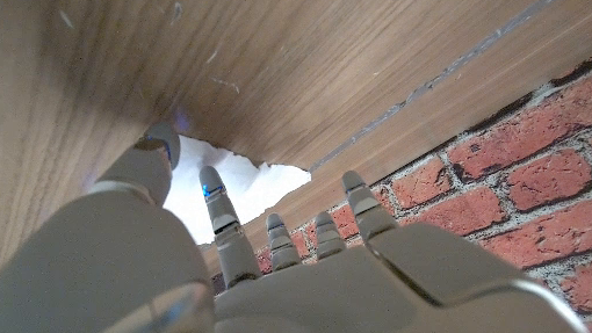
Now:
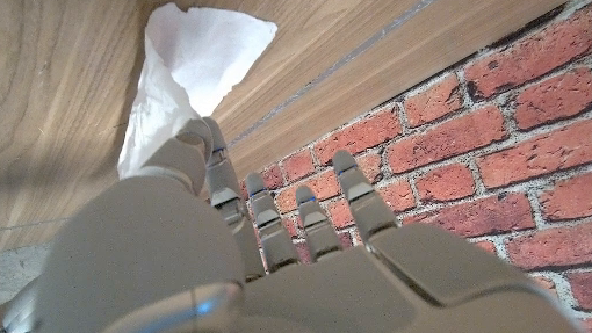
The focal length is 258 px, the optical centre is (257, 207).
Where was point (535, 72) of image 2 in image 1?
[520, 154]
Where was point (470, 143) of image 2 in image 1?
[469, 225]
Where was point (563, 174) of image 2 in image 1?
[581, 258]
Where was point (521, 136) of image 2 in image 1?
[523, 217]
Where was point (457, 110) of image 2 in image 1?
[448, 192]
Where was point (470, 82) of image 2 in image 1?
[456, 165]
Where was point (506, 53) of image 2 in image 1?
[486, 137]
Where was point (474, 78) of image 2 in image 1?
[458, 160]
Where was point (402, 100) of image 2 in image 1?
[389, 182]
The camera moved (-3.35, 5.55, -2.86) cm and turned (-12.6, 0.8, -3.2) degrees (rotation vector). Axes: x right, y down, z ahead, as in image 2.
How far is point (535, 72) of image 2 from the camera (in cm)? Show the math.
In image 1: (520, 154)
Lens distortion: small, but non-square pixels can throw off triangulation
Estimated depth ≈ 39.5 cm
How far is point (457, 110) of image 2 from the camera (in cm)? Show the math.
In image 1: (448, 192)
Lens distortion: small, but non-square pixels can throw off triangulation
Estimated depth ≈ 45.8 cm
